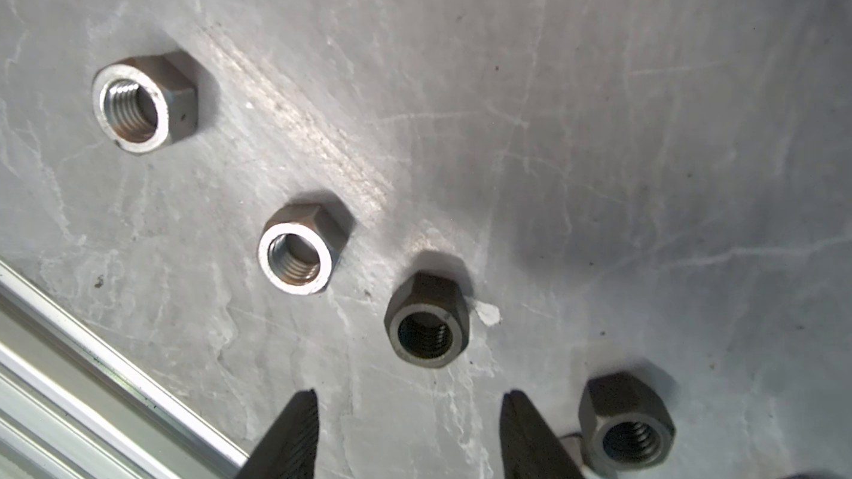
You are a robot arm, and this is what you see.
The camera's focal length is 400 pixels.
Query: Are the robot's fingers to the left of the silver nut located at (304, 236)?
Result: no
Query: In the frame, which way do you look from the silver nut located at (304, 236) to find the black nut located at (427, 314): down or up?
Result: down
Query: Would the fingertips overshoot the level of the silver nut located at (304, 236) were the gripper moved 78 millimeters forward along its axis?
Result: yes
